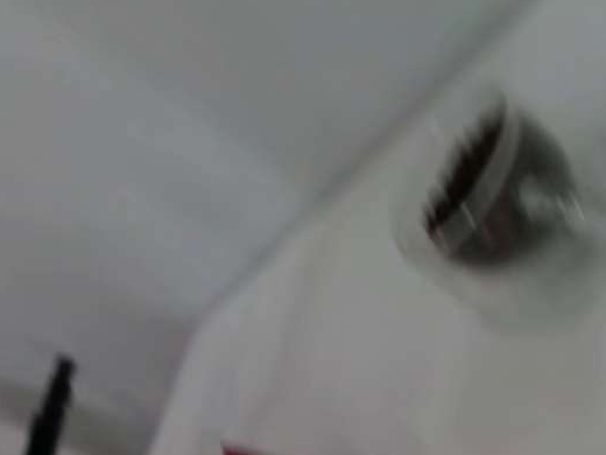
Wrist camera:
Point (232,195) appears at a camera distance of 31.3 inches.
Straight-line distance, point (120,257) to point (157,280): 2.4 inches.
The picture puts point (120,257) at a depth of 37.4 inches.
From the lens, point (147,383) is about 48.7 inches away.
The distance between the lens and point (157,280) is 38.3 inches.
The 3D distance between point (232,195) and point (591,439) comes to 21.4 inches.
